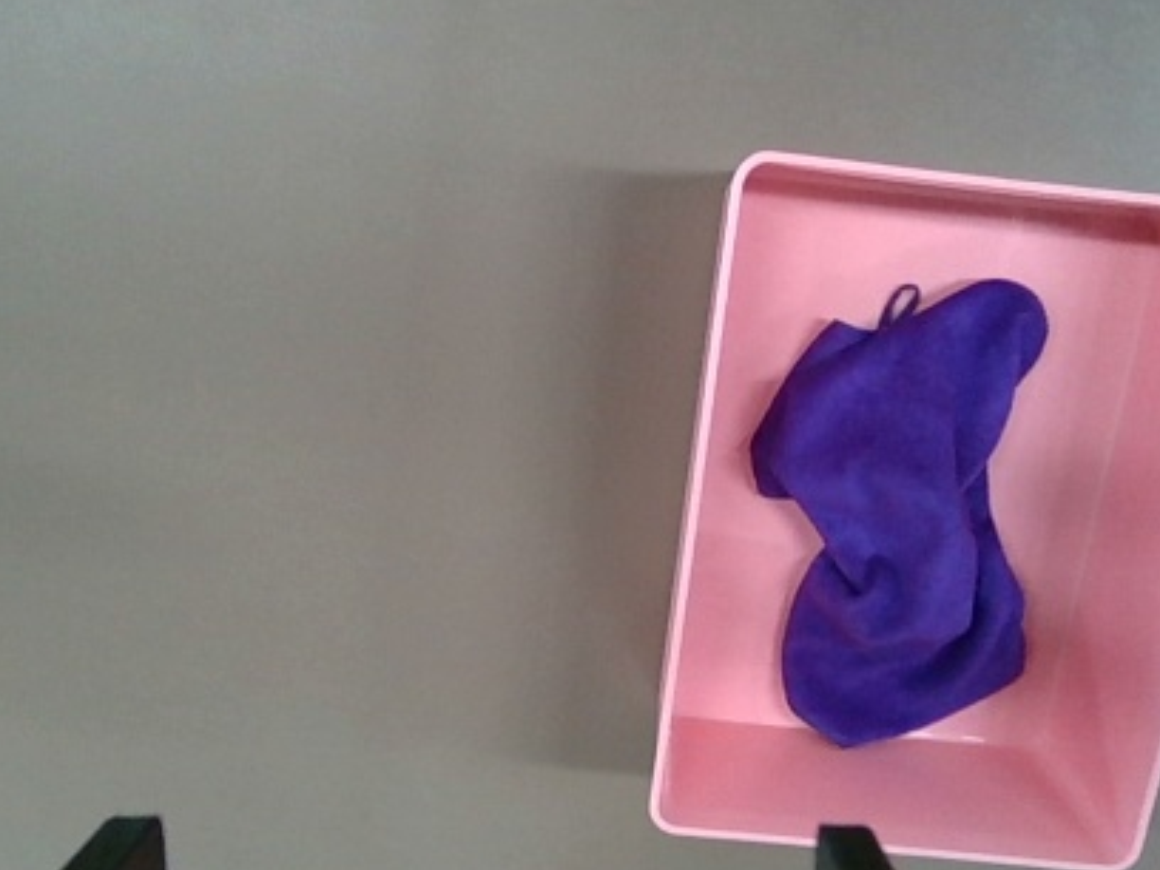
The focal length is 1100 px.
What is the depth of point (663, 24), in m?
0.532
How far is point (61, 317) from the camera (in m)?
0.573
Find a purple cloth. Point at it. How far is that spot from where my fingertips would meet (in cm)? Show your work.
Where the fingertips would meet: pixel (503, 848), depth ≈ 16.4 cm
Purple cloth: pixel (897, 516), depth ≈ 56.2 cm
Forward = object depth - fingertip depth = 56.2 - 16.4 = 39.8 cm
Right of the fingertips ≈ 17.5 cm
Down from the fingertips ≈ -2.5 cm
Total distance = √(forward² + right² + down²) = √(39.8² + 17.5² + (-2.5)²) = 43.5 cm
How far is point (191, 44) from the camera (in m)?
0.537
